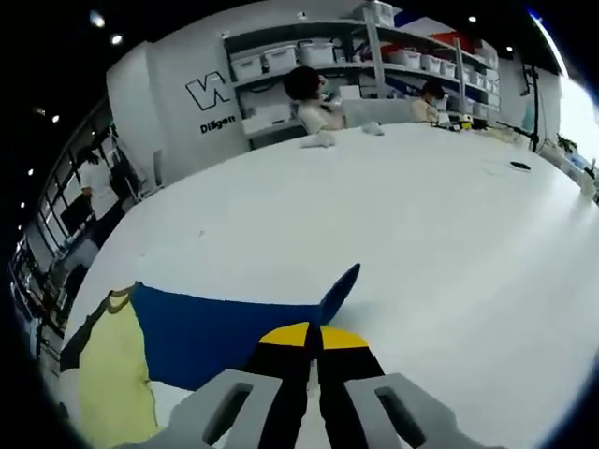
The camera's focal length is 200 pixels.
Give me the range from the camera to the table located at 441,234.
9.6 in.
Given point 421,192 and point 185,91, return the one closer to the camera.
Point 421,192.
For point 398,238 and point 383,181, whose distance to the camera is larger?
Point 383,181.
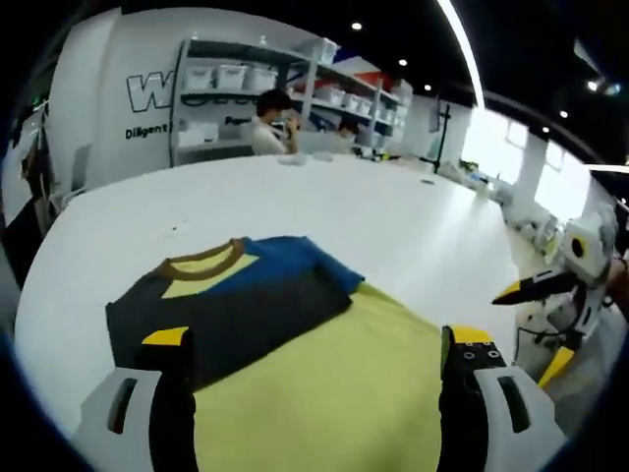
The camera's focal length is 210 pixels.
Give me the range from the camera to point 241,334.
7.5 in.
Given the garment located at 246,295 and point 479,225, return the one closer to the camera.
The garment located at 246,295.
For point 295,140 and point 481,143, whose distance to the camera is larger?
Point 481,143.
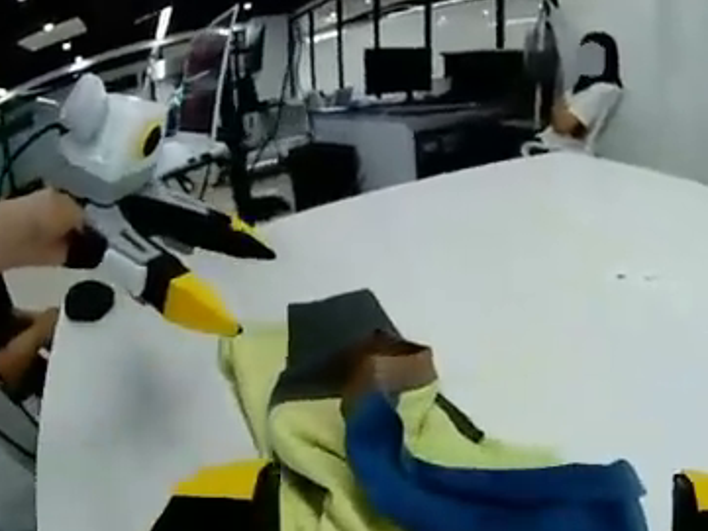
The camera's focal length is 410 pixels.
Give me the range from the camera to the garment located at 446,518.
5.3 in.
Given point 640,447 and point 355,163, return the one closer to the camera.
Point 640,447.
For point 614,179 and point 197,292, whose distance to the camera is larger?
Point 614,179.
